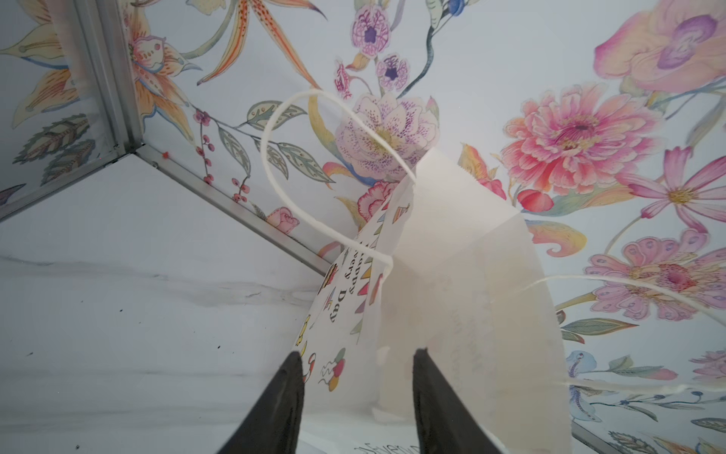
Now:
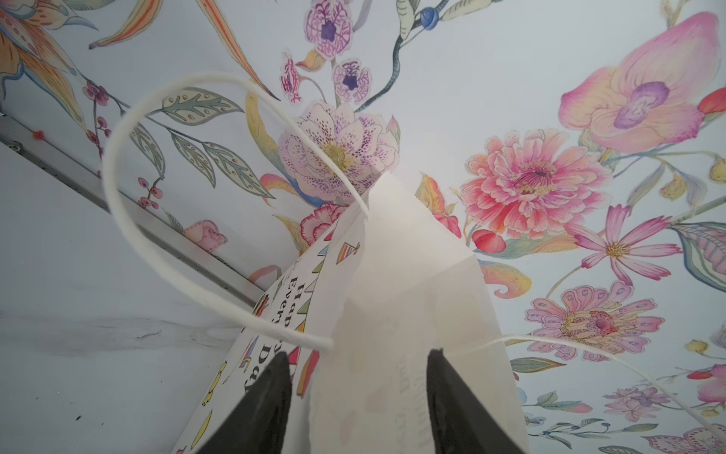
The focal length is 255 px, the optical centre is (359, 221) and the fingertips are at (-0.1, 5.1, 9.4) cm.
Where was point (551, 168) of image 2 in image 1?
[593, 121]
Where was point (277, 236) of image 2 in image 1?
[339, 215]
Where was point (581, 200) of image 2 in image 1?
[631, 148]
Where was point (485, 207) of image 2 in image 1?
[528, 168]
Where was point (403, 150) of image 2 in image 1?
[442, 125]
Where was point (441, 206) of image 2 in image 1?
[483, 171]
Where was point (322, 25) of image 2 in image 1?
[365, 31]
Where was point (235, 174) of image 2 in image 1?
[303, 166]
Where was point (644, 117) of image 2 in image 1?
[692, 53]
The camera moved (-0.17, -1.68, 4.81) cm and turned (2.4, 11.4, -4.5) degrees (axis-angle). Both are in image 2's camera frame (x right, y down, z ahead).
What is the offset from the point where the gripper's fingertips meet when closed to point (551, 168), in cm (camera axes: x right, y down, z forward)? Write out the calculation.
Match in image 1: (593, 121)
Lens distortion: small
Corrected for the turn = (593, 121) rotated by (-2.4, -11.4, 4.5) degrees = (516, 160)
Disparity in x = 516 − 551 = -35 px
Pixels from centre = 516 − 359 = 157 px
Depth = (focal length × move right − pixels from centre × move ahead) ÷ disparity = (255 × (-0.17) − 157 × 4.81) ÷ (-35) = (-43.35 − 755.17) ÷ (-35) = -798.52 ÷ (-35) = 22.8 cm
Right of the camera ≈ 17.2 cm
Down from the camera ≈ -4.4 cm
Offset = (right, down, depth) − fingertips = (17.2, -4.4, 22.8) − (-0.1, 5.1, 9.4) = (17.3, -9.5, 13.4) cm
If I closed now, would that point be between the fingertips? no
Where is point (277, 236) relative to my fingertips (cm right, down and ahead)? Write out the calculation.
Match in image 1: (339, 215)
Lens distortion: small, but non-square pixels can throw off triangulation
Estimated depth ≈ 33.9 cm
Right of the camera = (x − centre x) × depth ÷ focal length = (277 − 359) × 33.9 ÷ 255 = -10.9 cm
Down from the camera = (y − centre y) × depth ÷ focal length = (236 − 221) × 33.9 ÷ 255 = 2.0 cm
Offset = (right, down, depth) − fingertips = (-10.9, 2.0, 33.9) − (-0.1, 5.1, 9.4) = (-10.8, -3.1, 24.5) cm
If I closed now, would that point be between the fingertips? no
